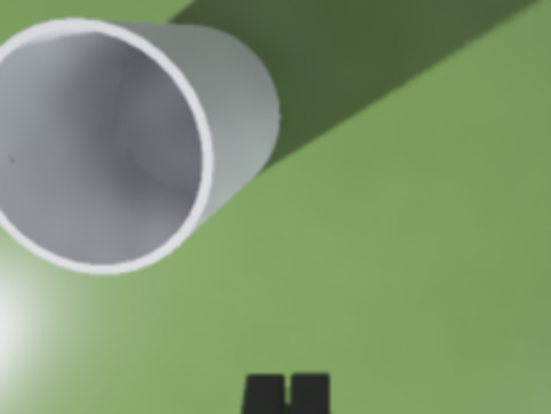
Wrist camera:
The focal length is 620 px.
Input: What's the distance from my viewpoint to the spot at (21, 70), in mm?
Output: 232
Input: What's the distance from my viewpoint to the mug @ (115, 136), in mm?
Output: 323
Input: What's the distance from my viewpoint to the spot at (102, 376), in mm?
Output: 374
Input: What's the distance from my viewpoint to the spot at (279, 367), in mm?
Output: 350
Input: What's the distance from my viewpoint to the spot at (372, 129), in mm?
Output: 304
